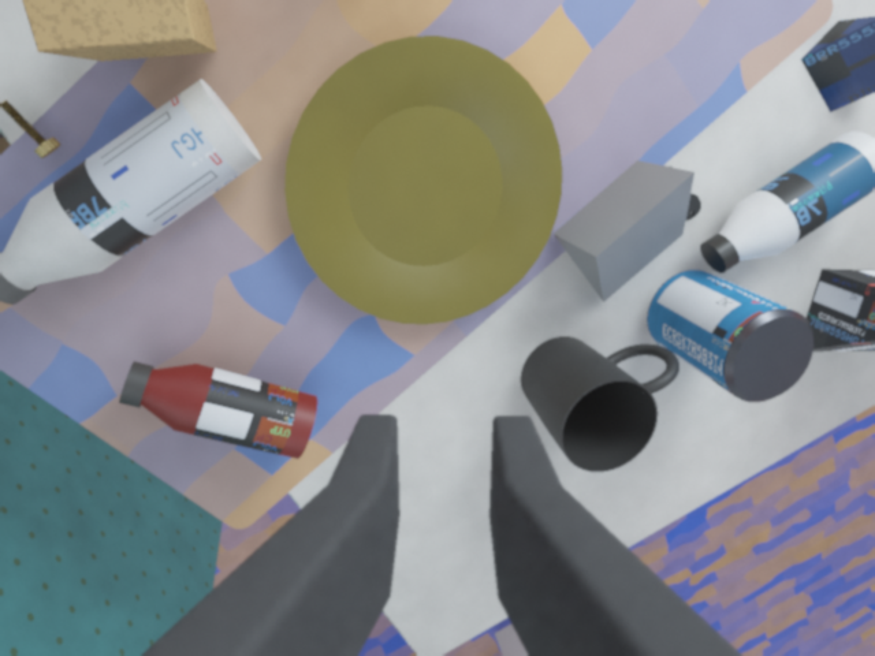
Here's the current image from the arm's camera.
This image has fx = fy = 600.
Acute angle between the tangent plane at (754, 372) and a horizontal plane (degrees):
0°
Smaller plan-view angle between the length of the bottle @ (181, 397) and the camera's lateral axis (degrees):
24°
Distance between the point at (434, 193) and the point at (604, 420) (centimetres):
23.4 centimeters
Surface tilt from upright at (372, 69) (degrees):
78°
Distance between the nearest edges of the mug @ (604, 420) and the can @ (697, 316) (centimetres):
0.8 centimeters
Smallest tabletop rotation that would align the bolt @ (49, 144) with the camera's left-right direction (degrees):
55°
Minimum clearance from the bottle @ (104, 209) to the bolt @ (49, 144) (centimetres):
1.8 centimeters
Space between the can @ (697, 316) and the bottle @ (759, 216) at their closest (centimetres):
0.4 centimeters
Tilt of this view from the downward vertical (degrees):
25°
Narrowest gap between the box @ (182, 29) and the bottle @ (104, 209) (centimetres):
1.5 centimeters
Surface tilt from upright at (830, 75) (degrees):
44°
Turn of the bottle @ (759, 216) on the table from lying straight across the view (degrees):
31°
